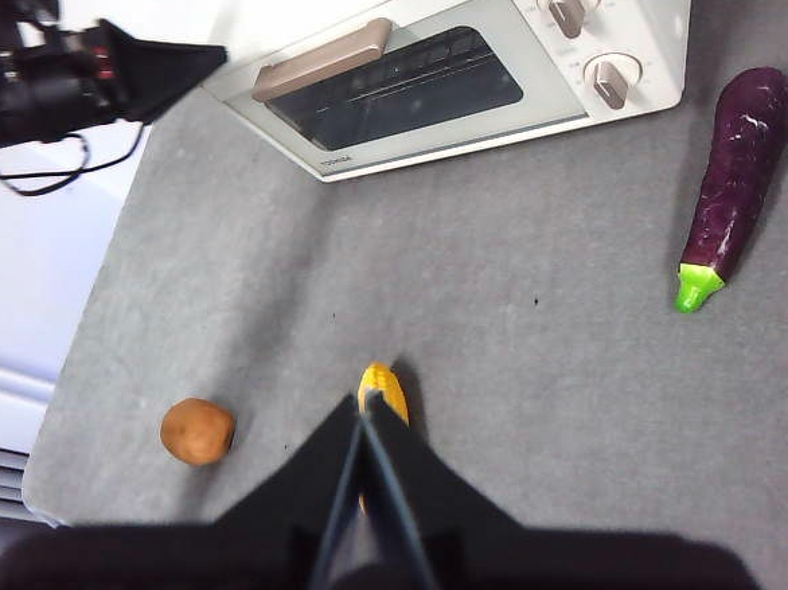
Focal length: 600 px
sideways move needed to align with the purple eggplant at (751, 127)?
240 mm to the right or so.
Determine if the end effector, advanced 100 mm along its pointing direction, would still be short of the purple eggplant at (751, 127).
Yes
